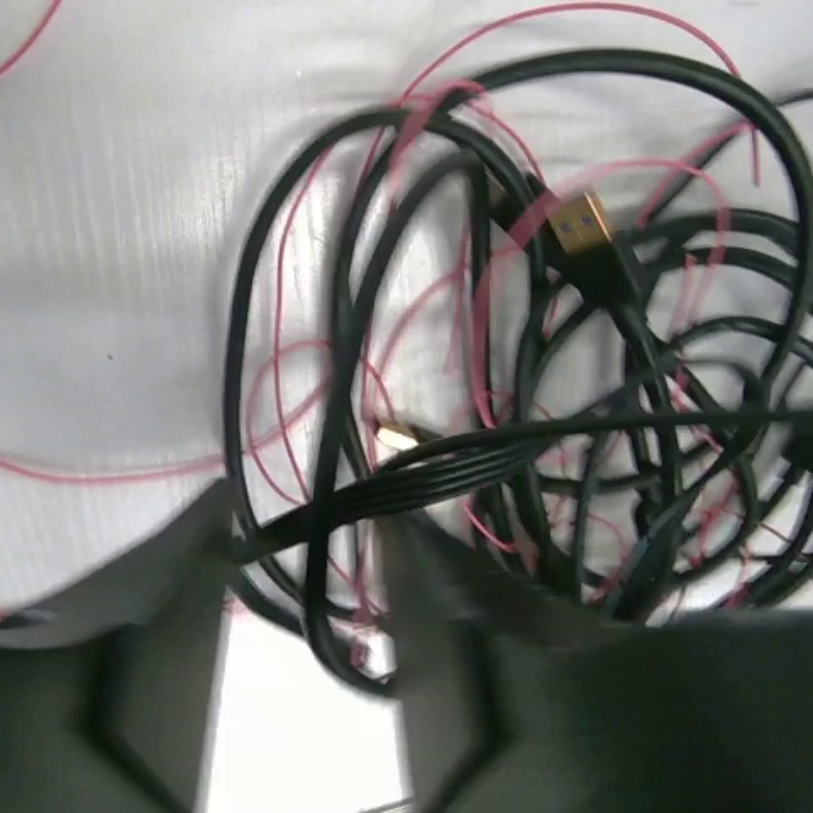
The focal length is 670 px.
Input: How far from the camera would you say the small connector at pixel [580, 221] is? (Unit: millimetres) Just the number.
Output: 178
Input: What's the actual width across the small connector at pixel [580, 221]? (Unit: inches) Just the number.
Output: 0.5
